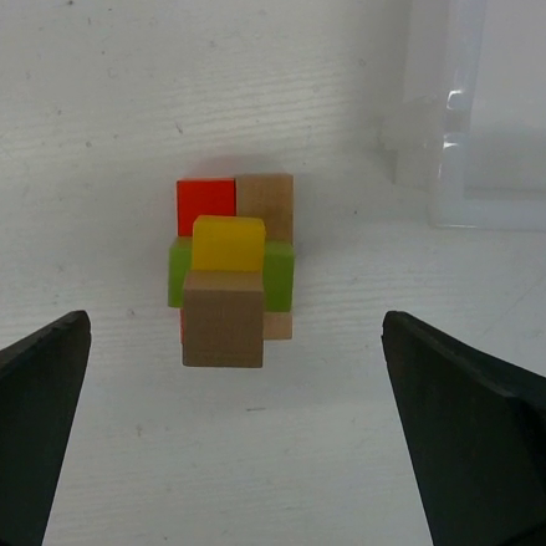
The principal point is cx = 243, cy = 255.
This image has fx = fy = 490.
1. Locate the lime green bar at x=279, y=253 relative to the gripper fingertips. Express the answer as x, y, z in cm on the camera axes x forward, y right, z up.
(4.6, 1.5, 1.9)
